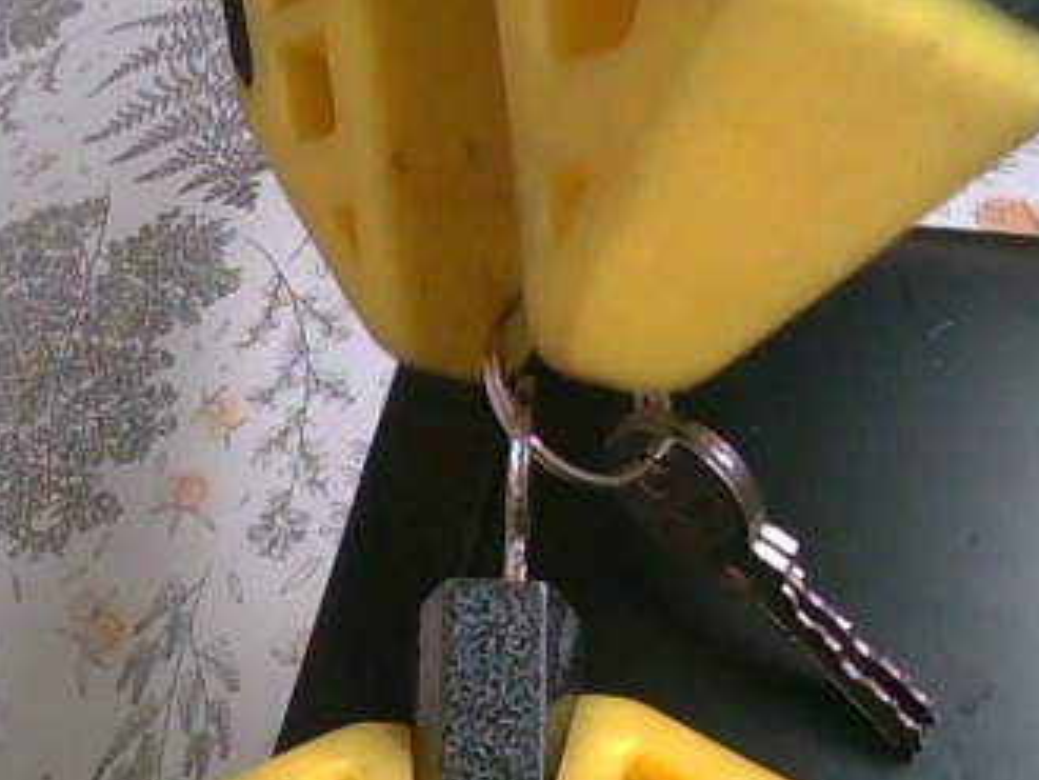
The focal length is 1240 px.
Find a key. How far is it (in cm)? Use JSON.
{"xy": [699, 500], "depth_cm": 12.5}
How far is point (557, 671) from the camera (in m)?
0.087
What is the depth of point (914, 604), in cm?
13.5
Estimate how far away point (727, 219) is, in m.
0.082
